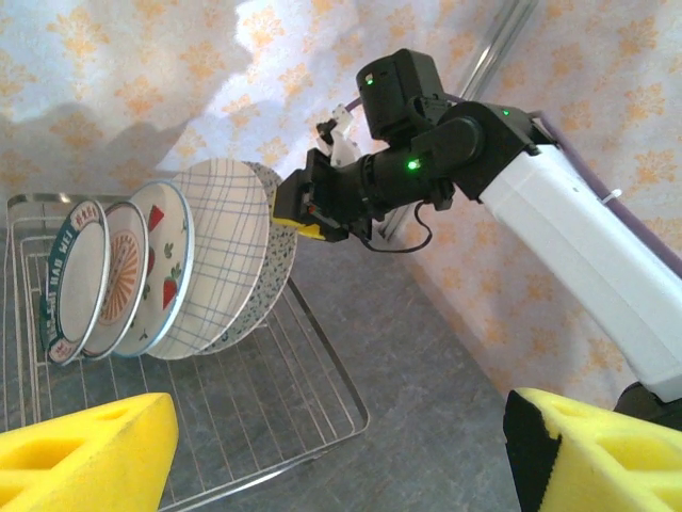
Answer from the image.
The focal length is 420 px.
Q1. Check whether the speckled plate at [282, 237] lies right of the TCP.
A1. no

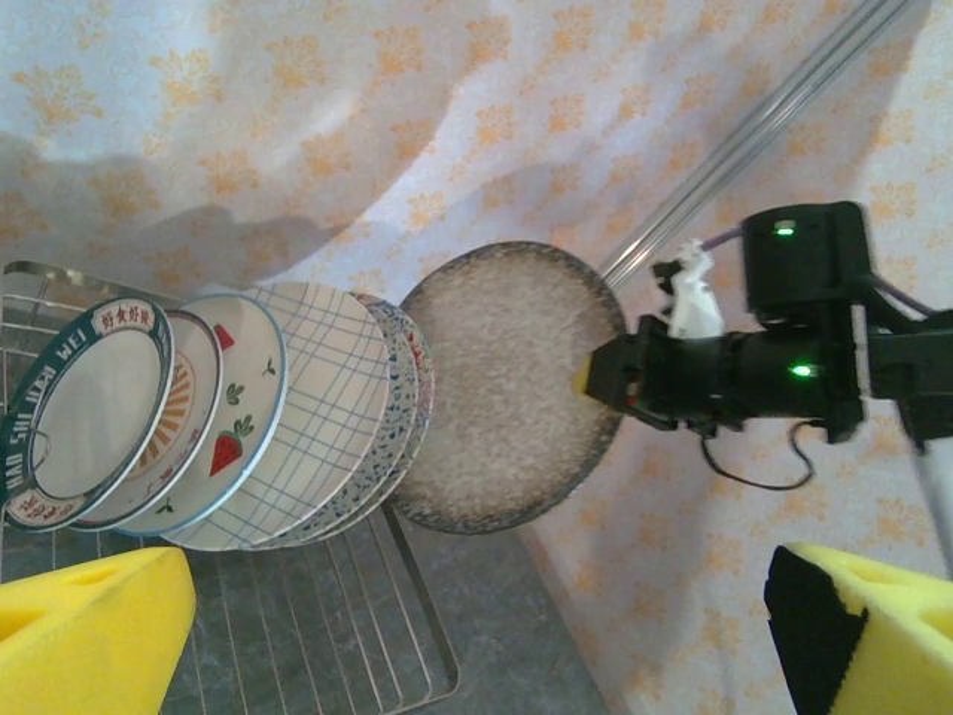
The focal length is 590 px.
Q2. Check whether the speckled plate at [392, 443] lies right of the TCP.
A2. no

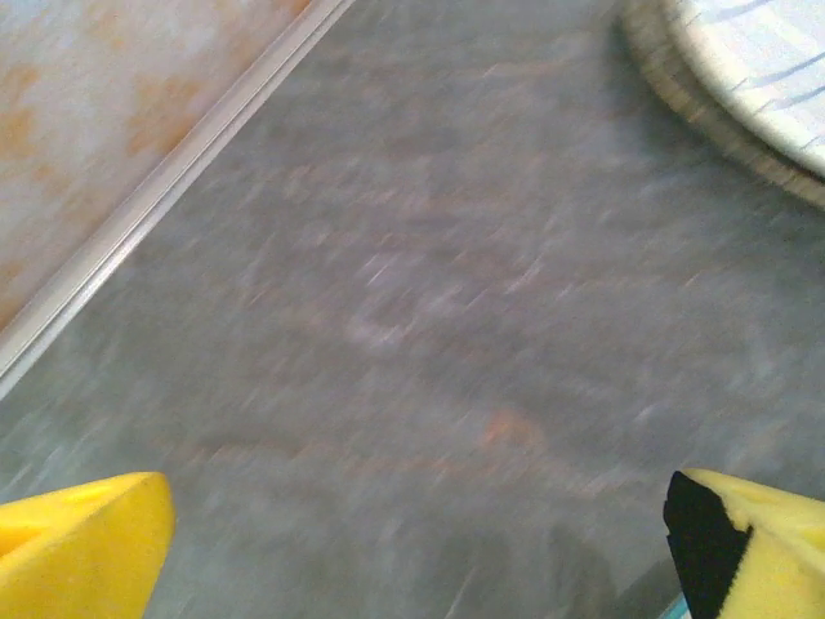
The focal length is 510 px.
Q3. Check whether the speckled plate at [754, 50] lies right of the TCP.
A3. yes

